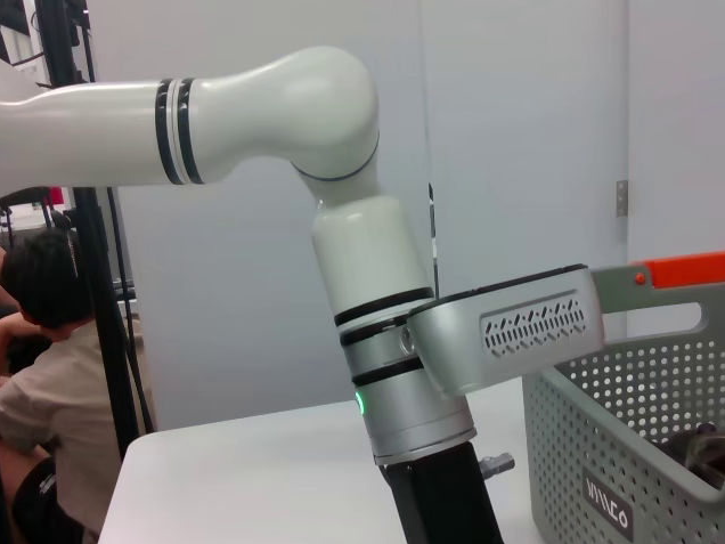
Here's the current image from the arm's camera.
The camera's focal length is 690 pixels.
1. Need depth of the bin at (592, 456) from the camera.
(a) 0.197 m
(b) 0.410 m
b
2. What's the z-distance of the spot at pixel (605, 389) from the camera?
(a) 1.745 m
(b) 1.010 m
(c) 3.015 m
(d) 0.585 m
d
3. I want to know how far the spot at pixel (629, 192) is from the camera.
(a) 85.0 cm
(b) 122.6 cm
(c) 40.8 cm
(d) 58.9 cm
a
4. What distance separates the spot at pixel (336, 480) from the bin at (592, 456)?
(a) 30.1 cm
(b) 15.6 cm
a
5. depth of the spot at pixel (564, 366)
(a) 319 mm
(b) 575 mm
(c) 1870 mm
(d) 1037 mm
b
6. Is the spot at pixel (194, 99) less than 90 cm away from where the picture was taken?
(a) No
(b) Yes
b
